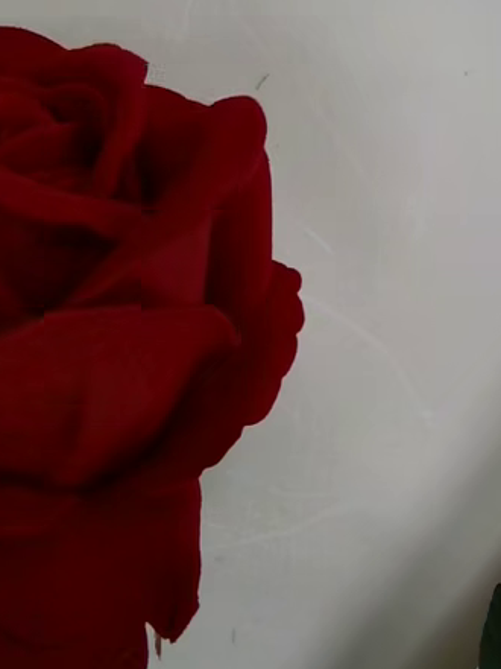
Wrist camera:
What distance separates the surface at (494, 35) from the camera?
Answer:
Its depth is about 0.123 meters.
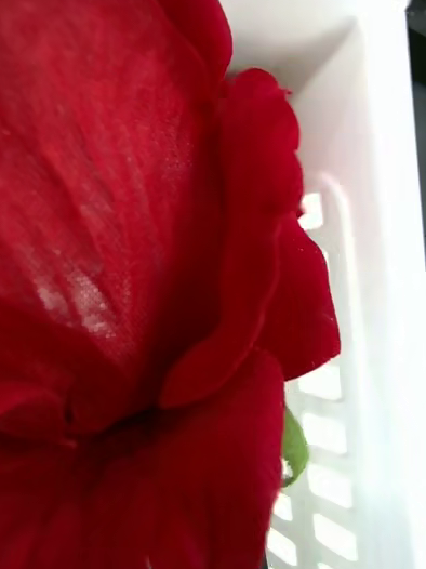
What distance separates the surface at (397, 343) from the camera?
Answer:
Its depth is about 0.163 meters.
